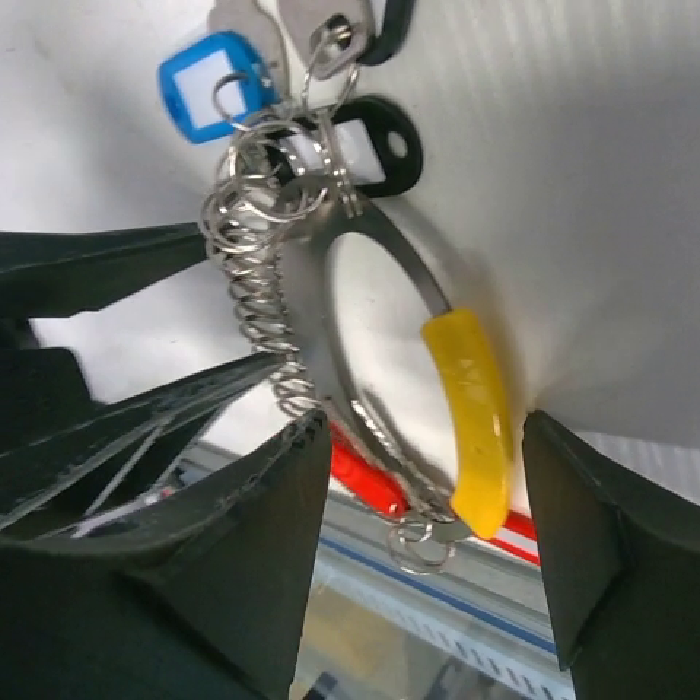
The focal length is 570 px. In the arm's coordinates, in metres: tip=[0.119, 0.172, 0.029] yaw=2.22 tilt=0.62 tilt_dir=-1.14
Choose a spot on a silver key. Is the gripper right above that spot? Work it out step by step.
Silver key: at (309, 21)
Where the gripper would land: (461, 384)
Offset right in the image ≈ -0.041 m
Offset up in the image ≈ 0.085 m
Image right, in the arm's axes = (cos(yaw), sin(yaw)) = (cos(2.22), sin(2.22)) = (-0.605, 0.797)
Image up, in the arm's axes = (-sin(yaw), cos(yaw)) = (-0.797, -0.605)
Move = offset right × image right + offset up × image up = -0.041 × (-0.605, 0.797) + 0.085 × (-0.797, -0.605) = (-0.043, -0.084) m
Goal = tip + move = (0.119, 0.172) + (-0.043, -0.084) = (0.076, 0.088) m
Distance to move = √((-0.043)² + (-0.084)²) = 0.094 m
Lined up (within 0.02 m)? 0.094 ≥ 0.02, so no
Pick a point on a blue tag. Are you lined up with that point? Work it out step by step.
Blue tag: at (190, 73)
Where the gripper would land: (461, 384)
Offset right in the image ≈ -0.086 m
Offset up in the image ≈ 0.067 m
Image right, in the arm's axes = (cos(yaw), sin(yaw)) = (cos(2.22), sin(2.22)) = (-0.605, 0.797)
Image up, in the arm's axes = (-sin(yaw), cos(yaw)) = (-0.797, -0.605)
Move = offset right × image right + offset up × image up = -0.086 × (-0.605, 0.797) + 0.067 × (-0.797, -0.605) = (-0.001, -0.109) m
Goal = tip + move = (0.119, 0.172) + (-0.001, -0.109) = (0.118, 0.063) m
Distance to move = √((-0.001)² + (-0.109)²) = 0.109 m
Lined up (within 0.02 m)? 0.109 ≥ 0.02, so no
